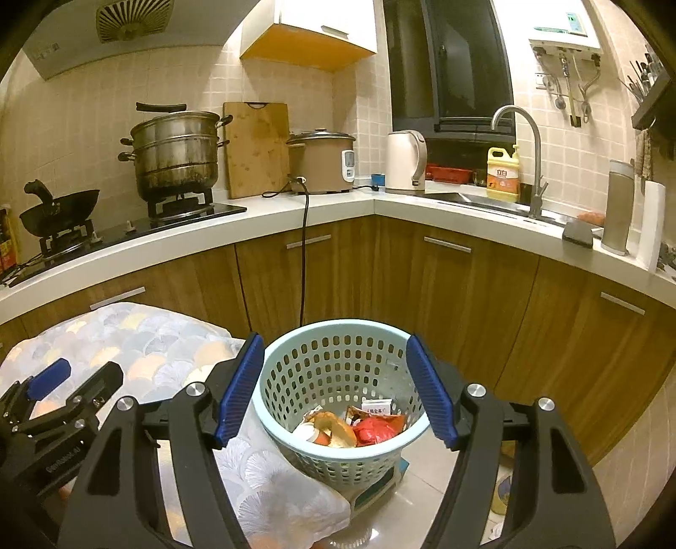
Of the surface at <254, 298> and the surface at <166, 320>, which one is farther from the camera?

the surface at <254, 298>

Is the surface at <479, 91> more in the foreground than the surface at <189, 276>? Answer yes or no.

no

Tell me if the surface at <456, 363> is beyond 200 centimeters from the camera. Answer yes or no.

no

